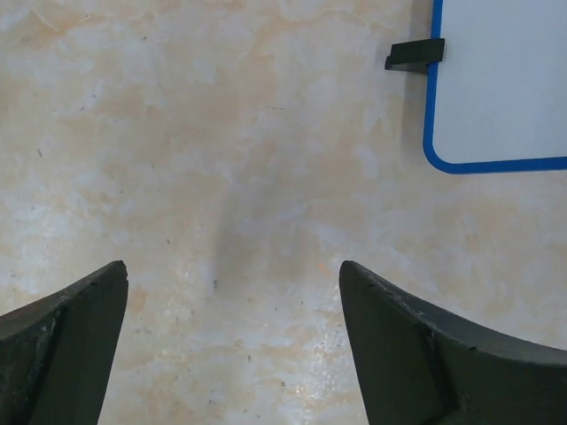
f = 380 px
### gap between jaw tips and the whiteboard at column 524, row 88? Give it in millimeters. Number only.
176

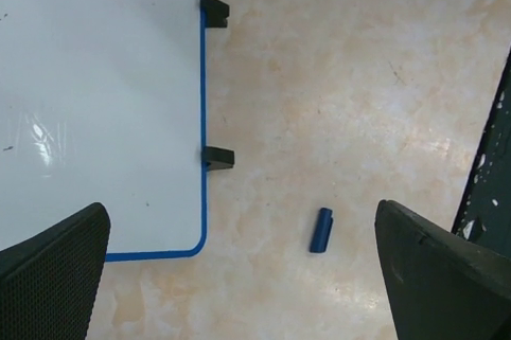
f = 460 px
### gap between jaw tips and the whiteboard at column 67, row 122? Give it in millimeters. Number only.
205

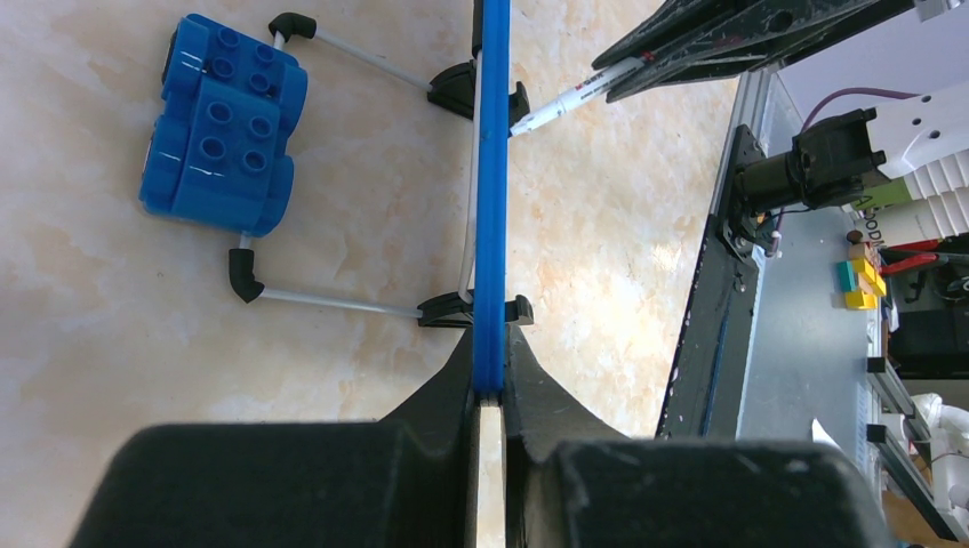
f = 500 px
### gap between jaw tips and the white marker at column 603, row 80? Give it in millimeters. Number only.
162

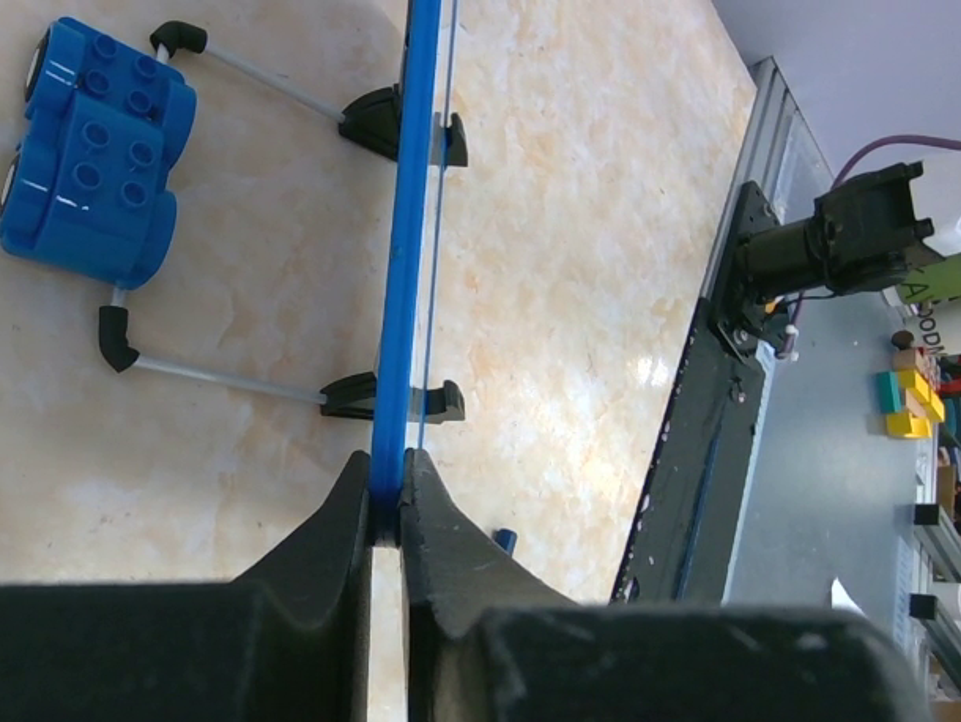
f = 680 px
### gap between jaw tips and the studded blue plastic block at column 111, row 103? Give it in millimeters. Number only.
197

